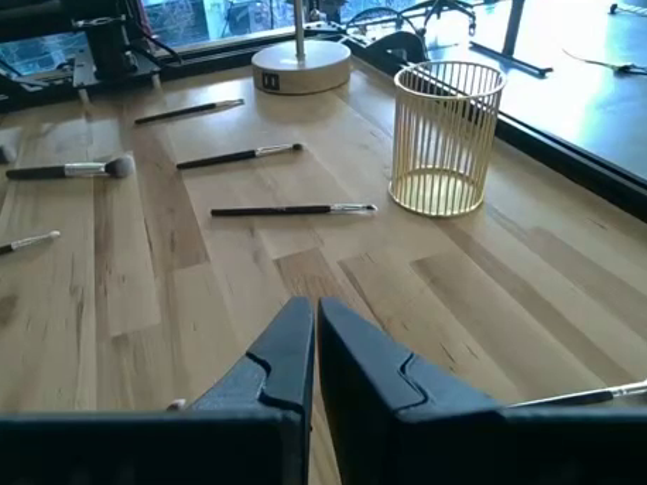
<question>Measured only along the gripper's pointing direction, how far away from the fingertips is the dark-handled brush at column 119, row 168?
(a) 576 millimetres (b) 365 millimetres (c) 232 millimetres</question>
<answer>(b)</answer>
<question>Is the dark-handled brush at column 119, row 168 leftward or rightward of the gripper?
(a) left (b) right</question>
<answer>(a)</answer>
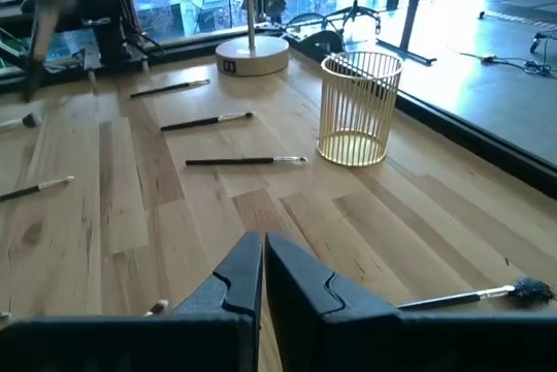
<question>Measured only along the gripper's pointing direction, how far away from the fingertips is the silver ferrule at column 498, row 292?
(a) 39 millimetres (b) 62 millimetres (c) 25 millimetres (d) 99 millimetres</question>
<answer>(d)</answer>
<question>Is the silver ferrule at column 498, row 292 leftward or rightward of the gripper?
(a) right (b) left</question>
<answer>(a)</answer>
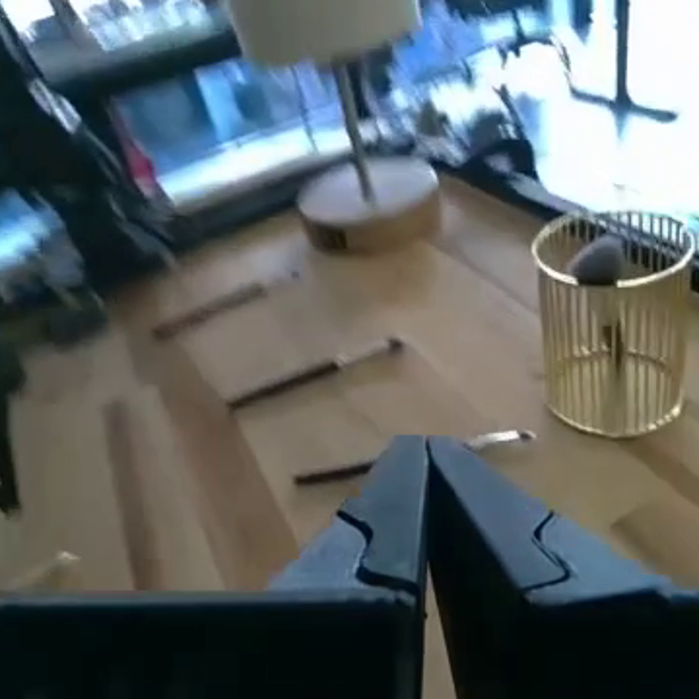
<question>Measured only along the gripper's pointing direction, how far away from the fingertips is the dark-handled brush at column 332, row 366?
(a) 323 millimetres (b) 1291 millimetres (c) 645 millimetres</question>
<answer>(a)</answer>
<question>Is the dark-handled brush at column 332, row 366 leftward or rightward of the gripper?
(a) left (b) right</question>
<answer>(a)</answer>
